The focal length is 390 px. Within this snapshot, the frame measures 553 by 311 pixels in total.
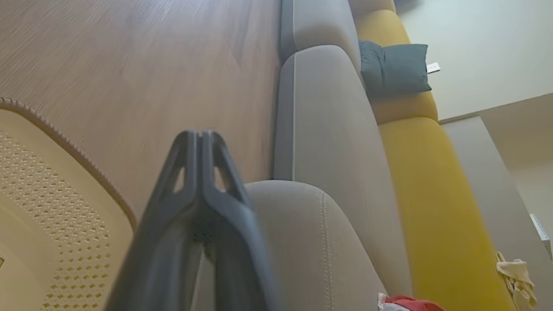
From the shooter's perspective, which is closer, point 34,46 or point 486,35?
point 34,46

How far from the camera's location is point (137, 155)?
786mm

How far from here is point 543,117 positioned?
2444mm

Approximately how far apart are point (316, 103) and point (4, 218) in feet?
4.117

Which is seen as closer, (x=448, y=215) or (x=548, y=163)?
(x=448, y=215)

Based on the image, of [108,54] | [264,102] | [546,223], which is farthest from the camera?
[546,223]

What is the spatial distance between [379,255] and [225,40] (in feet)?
2.782

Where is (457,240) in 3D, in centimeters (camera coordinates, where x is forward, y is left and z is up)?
(163.8, -66.6, -31.0)

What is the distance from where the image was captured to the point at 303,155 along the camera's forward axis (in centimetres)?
142.5

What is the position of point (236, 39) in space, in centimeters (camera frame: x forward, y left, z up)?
(149.3, 15.5, 45.6)

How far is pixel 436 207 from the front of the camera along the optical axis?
1.744m

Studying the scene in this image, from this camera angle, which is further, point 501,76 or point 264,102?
point 501,76

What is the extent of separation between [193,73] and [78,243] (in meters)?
0.668

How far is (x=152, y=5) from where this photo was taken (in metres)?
0.955

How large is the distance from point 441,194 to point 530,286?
0.416 m

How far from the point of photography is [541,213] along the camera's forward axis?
2.220 meters

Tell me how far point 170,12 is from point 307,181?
2.267 ft

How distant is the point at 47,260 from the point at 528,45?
291.2cm

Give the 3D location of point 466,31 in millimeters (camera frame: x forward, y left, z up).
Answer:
(2865, -1324, 877)

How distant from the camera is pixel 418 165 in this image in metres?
1.895

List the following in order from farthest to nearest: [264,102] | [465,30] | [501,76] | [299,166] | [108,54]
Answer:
[465,30], [501,76], [264,102], [299,166], [108,54]

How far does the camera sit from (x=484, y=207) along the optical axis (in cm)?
196.3

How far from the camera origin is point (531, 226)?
6.079ft
